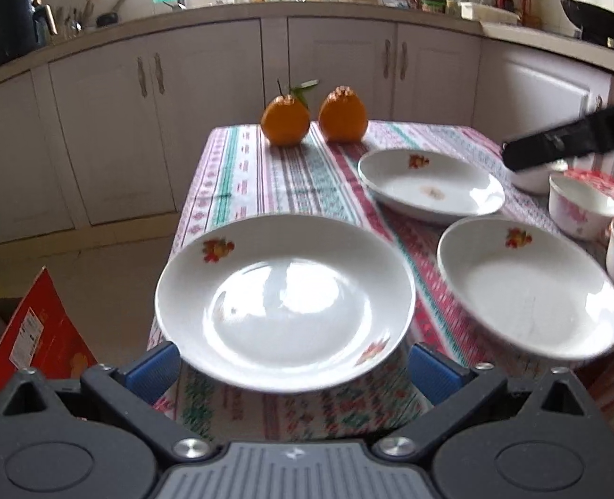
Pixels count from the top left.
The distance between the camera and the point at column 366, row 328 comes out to 23.9 cm.
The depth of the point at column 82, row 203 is 117.1 cm.
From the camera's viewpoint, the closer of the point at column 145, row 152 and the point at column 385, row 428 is the point at column 385, row 428.
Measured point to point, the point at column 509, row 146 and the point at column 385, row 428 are 17.1 cm apart.
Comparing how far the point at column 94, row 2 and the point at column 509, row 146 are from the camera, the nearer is the point at column 509, row 146.
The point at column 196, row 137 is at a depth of 114.4 cm.
